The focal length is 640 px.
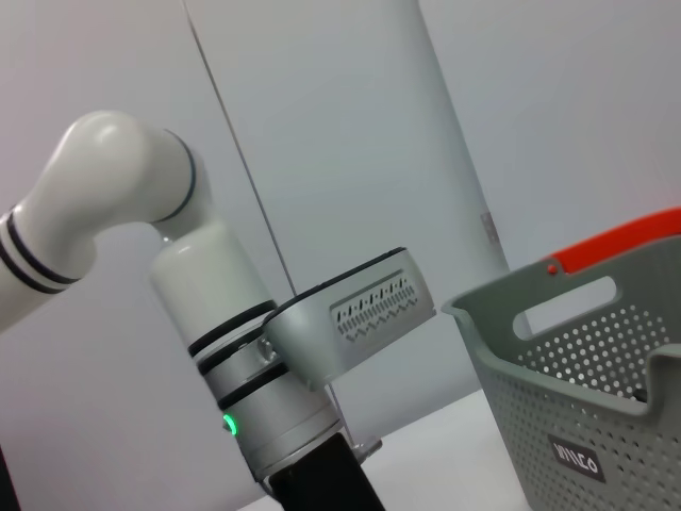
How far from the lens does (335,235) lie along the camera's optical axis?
882mm

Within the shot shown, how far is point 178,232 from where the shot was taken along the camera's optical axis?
0.432 metres

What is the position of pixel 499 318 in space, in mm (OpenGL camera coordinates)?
(139, -55, -589)

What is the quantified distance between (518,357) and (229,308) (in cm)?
30.1

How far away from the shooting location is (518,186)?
832 millimetres

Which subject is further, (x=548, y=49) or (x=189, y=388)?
(x=189, y=388)

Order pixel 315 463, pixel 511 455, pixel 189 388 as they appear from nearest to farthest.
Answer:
pixel 315 463
pixel 511 455
pixel 189 388

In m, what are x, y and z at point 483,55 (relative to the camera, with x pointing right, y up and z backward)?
(0.168, 0.249, -0.800)

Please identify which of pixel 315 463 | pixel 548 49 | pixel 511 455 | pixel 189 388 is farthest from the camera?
pixel 189 388

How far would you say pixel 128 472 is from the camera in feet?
2.712

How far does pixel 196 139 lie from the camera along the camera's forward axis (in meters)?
0.831

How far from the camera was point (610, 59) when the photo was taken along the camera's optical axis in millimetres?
618

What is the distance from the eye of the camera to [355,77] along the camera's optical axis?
873 millimetres

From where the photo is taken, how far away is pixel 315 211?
87.4 centimetres

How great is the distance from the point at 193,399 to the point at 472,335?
0.470 m

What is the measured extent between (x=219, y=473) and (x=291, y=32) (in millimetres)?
586

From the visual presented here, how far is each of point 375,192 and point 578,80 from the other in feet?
1.027

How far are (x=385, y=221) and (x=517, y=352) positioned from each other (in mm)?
349

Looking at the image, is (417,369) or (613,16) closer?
(613,16)

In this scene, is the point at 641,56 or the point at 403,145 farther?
the point at 403,145

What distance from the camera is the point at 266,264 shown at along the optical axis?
86.1 cm

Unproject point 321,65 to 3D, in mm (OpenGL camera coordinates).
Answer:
(-34, 257, -861)

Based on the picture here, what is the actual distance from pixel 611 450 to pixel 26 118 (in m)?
0.733
